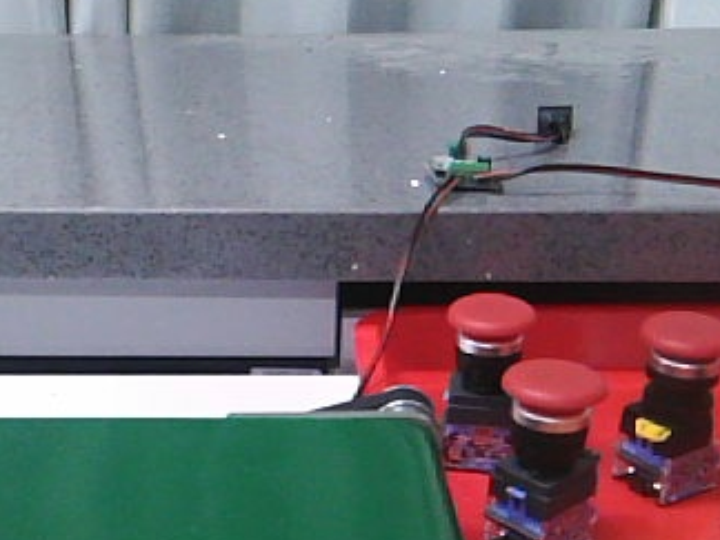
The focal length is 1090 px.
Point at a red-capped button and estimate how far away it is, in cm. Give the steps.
Pixel: (547, 387)
Opposite edges: (502, 381), (606, 394)
Size in the image = sqrt((606 - 502)^2 + (394 - 381)^2) = 105 px
Physical size ≈ 3.7 cm
Depth = focal length * physical size / size in the image = 1090 * 3.7 / 105 = 38.4 cm
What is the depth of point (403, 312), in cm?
57.6
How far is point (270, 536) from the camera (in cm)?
33.5
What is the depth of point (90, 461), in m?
0.378
